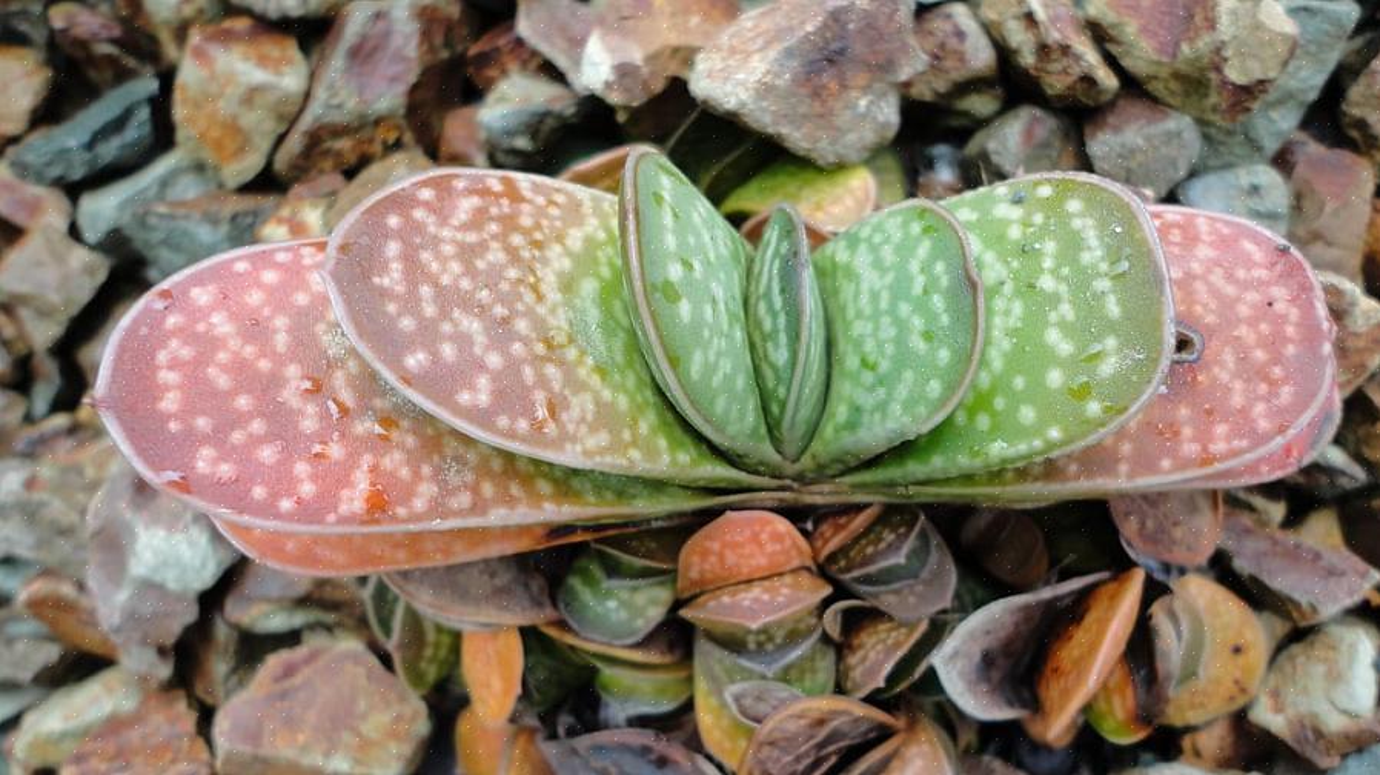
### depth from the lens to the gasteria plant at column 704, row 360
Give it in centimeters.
14.1 centimeters

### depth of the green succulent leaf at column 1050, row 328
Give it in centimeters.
14.2 centimeters

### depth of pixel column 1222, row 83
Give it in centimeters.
17.7 centimeters

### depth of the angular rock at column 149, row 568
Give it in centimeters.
18.2 centimeters

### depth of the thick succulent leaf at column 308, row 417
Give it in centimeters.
13.5 centimeters

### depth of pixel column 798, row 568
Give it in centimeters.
15.6 centimeters

